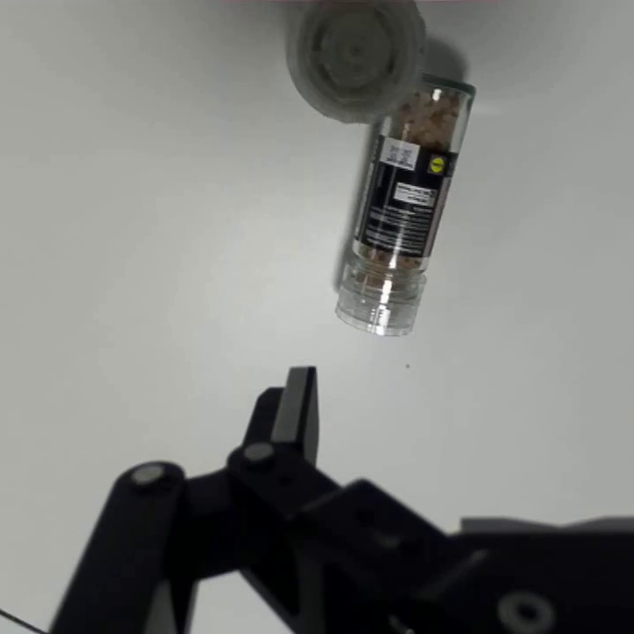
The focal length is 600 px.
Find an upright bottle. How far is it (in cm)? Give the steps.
Pixel: (356, 57)
Opposite edges: (287, 62), (424, 62)
Apparent span = 424 - 287 = 137 px
True span ≈ 4.6 cm
Distance from the camera = focal length × true span / apparent span = 600 × 4.6 / 137 = 20.1 cm
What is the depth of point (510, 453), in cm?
41.1
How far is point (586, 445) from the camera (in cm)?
41.6
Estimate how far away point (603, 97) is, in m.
0.33
